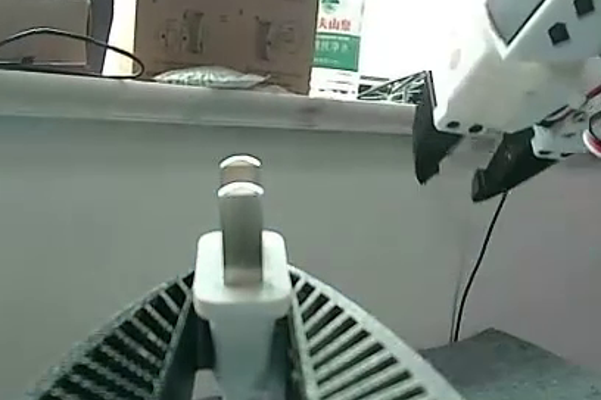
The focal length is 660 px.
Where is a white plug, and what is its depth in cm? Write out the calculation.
Position in the image: (240, 271)
Edges: (196, 311), (287, 311)
Apparent span = 287 - 196 = 91 px
Real span ≈ 1.6 cm
Depth = focal length · real span / apparent span = 660 · 1.6 / 91 = 11.6 cm
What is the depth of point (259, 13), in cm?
56.0
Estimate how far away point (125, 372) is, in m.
0.098
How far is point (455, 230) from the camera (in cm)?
72.1
